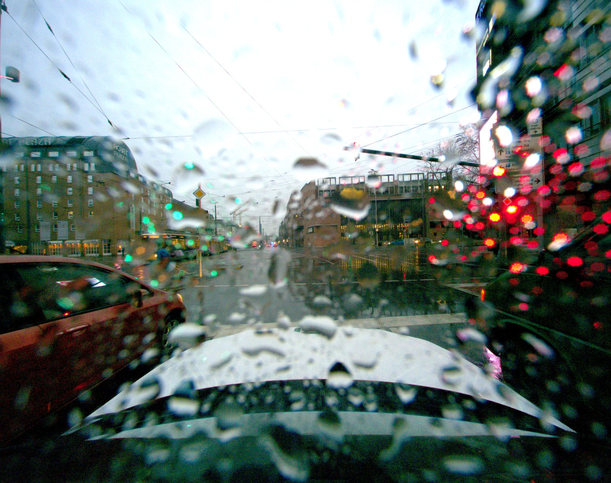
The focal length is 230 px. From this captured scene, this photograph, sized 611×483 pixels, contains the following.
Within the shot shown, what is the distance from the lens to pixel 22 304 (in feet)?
5.64

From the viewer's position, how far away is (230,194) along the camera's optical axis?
11.4 metres

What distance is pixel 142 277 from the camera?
276 cm

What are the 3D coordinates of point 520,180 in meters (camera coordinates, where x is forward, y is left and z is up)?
(12.19, -11.21, 3.16)

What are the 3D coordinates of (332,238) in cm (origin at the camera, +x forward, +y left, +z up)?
(6722, -659, 55)

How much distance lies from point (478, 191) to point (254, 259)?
50.6 m

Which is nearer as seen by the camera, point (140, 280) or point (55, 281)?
point (55, 281)

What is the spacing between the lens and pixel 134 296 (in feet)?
8.62

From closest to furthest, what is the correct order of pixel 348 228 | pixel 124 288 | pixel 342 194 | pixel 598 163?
pixel 124 288
pixel 598 163
pixel 348 228
pixel 342 194

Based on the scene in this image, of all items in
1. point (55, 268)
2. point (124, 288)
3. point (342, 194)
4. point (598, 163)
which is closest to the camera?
point (55, 268)

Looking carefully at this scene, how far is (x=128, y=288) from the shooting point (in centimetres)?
264

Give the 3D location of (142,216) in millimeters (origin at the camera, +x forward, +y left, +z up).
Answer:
(65382, 47723, 6546)

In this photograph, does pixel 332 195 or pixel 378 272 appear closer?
pixel 378 272

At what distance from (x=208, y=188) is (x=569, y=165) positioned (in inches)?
699

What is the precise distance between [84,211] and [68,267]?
7140cm

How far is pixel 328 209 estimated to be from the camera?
220 ft

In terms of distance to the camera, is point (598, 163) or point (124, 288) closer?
point (124, 288)

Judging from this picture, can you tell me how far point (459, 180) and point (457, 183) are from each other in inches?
7.2

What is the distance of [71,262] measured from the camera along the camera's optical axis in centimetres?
207

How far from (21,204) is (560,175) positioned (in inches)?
750

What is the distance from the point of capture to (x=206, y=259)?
11.1 meters

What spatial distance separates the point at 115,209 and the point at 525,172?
7099 centimetres

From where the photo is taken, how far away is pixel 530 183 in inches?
475
